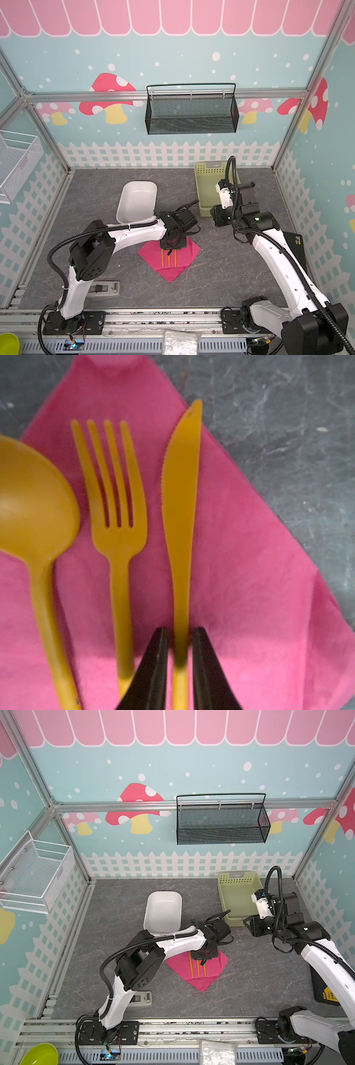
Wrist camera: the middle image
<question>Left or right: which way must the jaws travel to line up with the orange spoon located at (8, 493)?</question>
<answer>Left.</answer>
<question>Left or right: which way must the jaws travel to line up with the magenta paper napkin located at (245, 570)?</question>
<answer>Right.</answer>
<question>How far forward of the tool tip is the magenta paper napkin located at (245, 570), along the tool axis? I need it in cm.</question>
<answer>~1.0 cm.</answer>
